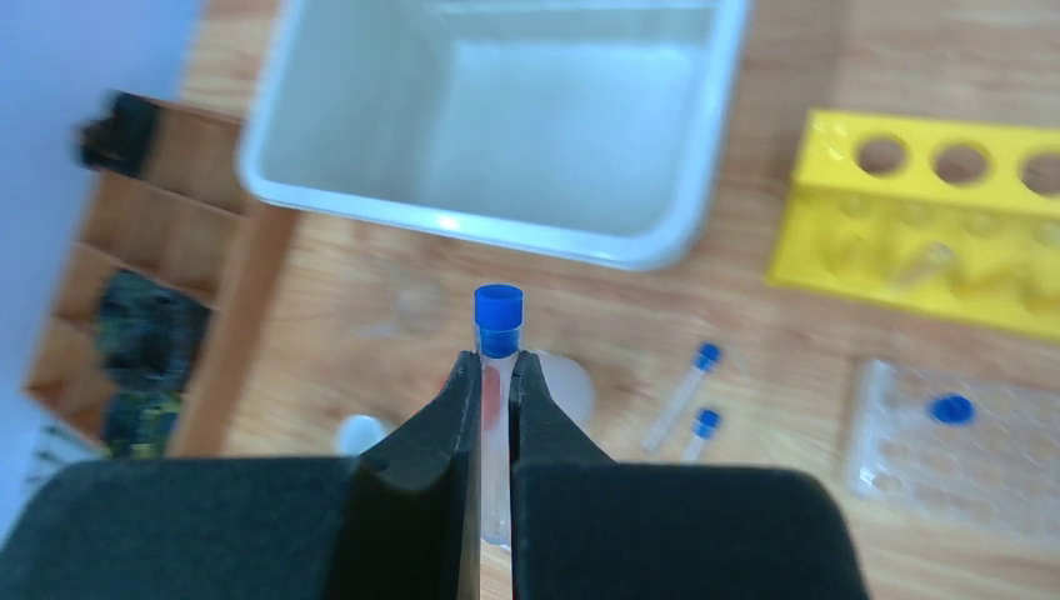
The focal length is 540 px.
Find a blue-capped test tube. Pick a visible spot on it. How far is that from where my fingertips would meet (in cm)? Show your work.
Where the fingertips would meet: pixel (503, 367), depth ≈ 14.9 cm
Blue-capped test tube: pixel (708, 356), depth ≈ 34.8 cm
Forward = object depth - fingertip depth = 34.8 - 14.9 = 19.9 cm
Right of the fingertips ≈ 12.5 cm
Down from the fingertips ≈ 1.9 cm
Distance = √(forward² + right² + down²) = √(19.9² + 12.5² + 1.9²) = 23.6 cm
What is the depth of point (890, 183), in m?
0.252
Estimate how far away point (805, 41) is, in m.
0.363
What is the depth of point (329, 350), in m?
0.482
